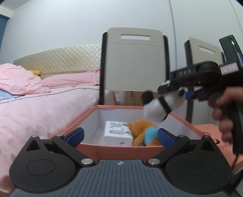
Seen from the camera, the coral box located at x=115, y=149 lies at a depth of 6.5 inches.
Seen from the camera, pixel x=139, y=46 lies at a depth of 20.1 inches.
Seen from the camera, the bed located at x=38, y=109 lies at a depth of 8.3 inches.
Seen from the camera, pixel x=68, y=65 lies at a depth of 48.4 inches.
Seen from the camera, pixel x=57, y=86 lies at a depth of 34.3 inches.
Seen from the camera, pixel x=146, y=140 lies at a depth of 12.7 inches.
